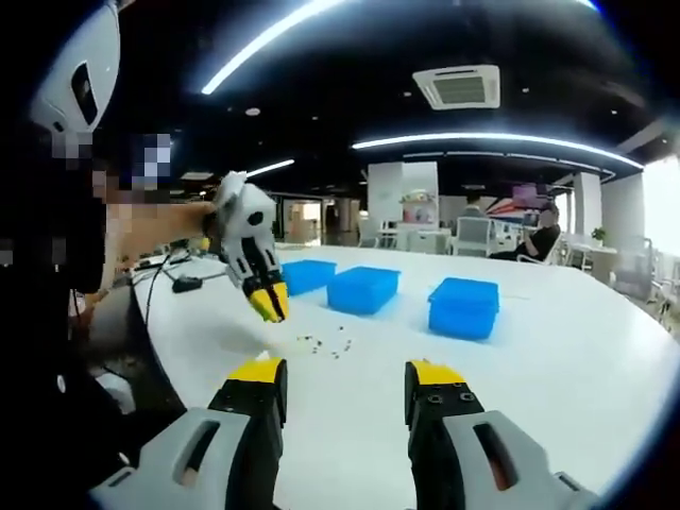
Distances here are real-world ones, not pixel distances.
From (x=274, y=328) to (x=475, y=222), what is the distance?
263.2cm

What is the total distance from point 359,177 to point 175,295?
14.400 feet

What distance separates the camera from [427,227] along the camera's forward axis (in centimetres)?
387.7

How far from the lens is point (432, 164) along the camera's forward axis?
380.7cm

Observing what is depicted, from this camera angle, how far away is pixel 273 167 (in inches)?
173.59

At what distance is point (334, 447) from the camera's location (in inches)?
5.39

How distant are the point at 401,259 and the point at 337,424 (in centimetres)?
85.2

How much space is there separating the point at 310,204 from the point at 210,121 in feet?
8.57

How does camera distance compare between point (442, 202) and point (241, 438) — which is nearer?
point (241, 438)

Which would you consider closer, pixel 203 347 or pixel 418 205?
pixel 203 347

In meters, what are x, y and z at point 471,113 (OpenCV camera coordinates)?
(1.741, -2.006, 2.240)

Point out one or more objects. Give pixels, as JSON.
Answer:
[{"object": "counter", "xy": [553, 351]}]

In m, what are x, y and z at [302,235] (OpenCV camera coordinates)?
(-0.887, -0.483, 4.601)

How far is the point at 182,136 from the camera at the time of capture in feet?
8.84

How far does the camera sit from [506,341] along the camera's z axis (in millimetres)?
272

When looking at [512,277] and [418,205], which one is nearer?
[512,277]

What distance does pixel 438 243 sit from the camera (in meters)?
3.16

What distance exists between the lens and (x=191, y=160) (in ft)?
12.20
